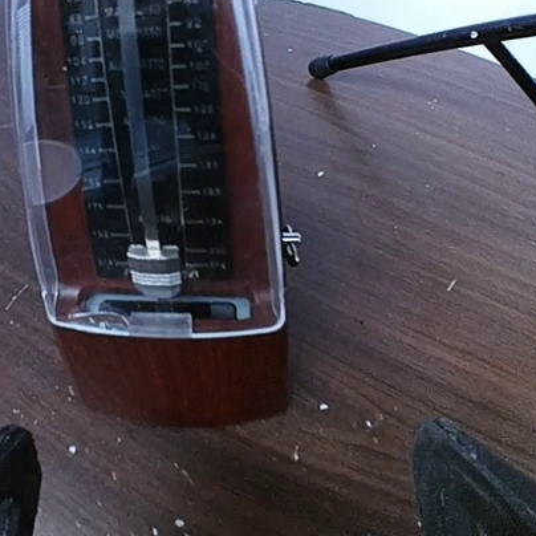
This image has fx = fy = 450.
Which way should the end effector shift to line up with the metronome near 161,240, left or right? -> left
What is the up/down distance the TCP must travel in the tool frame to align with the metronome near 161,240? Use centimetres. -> up by 2.8 cm
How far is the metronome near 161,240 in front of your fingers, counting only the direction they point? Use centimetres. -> roughly 5.5 cm
